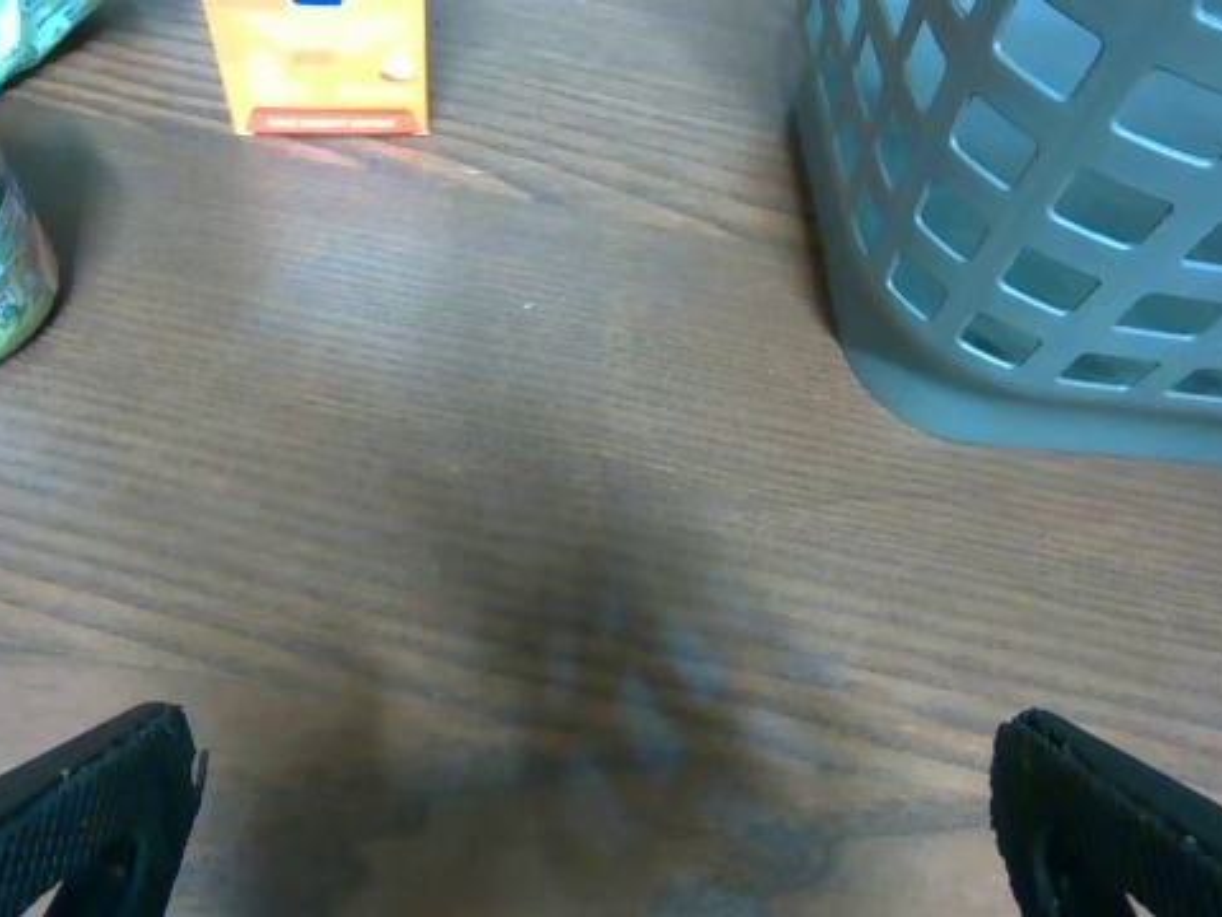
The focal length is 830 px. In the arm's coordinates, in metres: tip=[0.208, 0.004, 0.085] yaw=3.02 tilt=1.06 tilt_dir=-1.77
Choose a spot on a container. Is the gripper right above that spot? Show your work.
Container: at (1103, 166)
Spot straight below the gripper: (522, 874)
Error right in the image ≈ 0.108 m
Error up in the image ≈ 0.124 m
Image right, in the arm's axes = (cos(yaw), sin(yaw)) = (cos(3.02), sin(3.02)) = (-0.993, 0.121)
Image up, in the arm's axes = (-sin(yaw), cos(yaw)) = (-0.121, -0.993)
Move = error right × image right + error up × image up = 0.108 × (-0.993, 0.121) + 0.124 × (-0.121, -0.993) = (-0.122, -0.110) m
Target = tip + move = (0.208, 0.004) + (-0.122, -0.110) = (0.086, -0.106) m
Length of the move = √((-0.122)² + (-0.110)²) = 0.164 m
Lined up (within 0.02 m)? 0.164 ≥ 0.02, so no
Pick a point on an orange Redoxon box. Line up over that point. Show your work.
Orange Redoxon box: at (322, 59)
Spot straight below the gripper: (522, 874)
Error right in the image ≈ -0.082 m
Error up in the image ≈ 0.234 m
Image right, in the arm's axes = (cos(yaw), sin(yaw)) = (cos(3.02), sin(3.02)) = (-0.993, 0.121)
Image up, in the arm's axes = (-sin(yaw), cos(yaw)) = (-0.121, -0.993)
Move = error right × image right + error up × image up = -0.082 × (-0.993, 0.121) + 0.234 × (-0.121, -0.993) = (0.053, -0.242) m
Target = tip + move = (0.208, 0.004) + (0.053, -0.242) = (0.261, -0.238) m
Length of the move = √(0.053² + (-0.242)²) = 0.248 m
Lined up before moving (within 0.02 m)? 0.248 ≥ 0.02, so no
